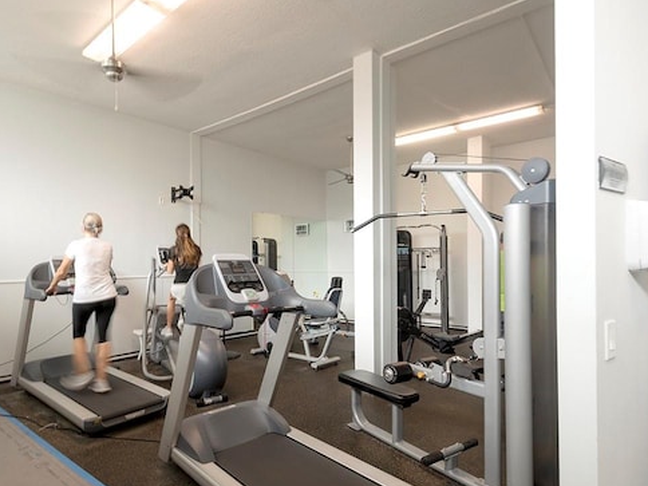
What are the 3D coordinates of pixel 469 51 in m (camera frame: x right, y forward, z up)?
(1.35, 3.66, 1.78)

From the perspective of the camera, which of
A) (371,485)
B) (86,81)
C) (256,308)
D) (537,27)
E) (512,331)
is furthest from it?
(86,81)

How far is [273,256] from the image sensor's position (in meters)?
7.73

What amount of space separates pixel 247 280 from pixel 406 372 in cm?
115

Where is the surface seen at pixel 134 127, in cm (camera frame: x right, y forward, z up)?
(-255, 521, 154)

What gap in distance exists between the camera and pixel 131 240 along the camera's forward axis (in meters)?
5.17

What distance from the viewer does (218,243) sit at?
6.30 m

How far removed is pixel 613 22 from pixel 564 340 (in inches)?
37.9

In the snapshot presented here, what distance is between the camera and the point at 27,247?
4266 mm

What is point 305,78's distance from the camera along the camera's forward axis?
415 cm

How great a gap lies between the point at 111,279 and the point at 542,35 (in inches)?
171

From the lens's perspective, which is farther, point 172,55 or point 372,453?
point 172,55

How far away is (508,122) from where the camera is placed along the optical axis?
554 centimetres

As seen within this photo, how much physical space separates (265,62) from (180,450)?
3340 millimetres

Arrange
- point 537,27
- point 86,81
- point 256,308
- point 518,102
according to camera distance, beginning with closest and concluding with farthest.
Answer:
point 256,308 < point 537,27 < point 86,81 < point 518,102

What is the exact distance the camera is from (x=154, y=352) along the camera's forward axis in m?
4.49

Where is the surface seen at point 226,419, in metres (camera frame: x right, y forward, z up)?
(-0.65, 2.59, -1.17)

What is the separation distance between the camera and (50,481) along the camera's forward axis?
2248 millimetres

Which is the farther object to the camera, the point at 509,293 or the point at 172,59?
the point at 172,59

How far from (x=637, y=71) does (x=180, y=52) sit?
345 centimetres

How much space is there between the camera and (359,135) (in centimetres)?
372

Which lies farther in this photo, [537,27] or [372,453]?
[537,27]

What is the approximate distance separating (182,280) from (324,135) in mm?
3161
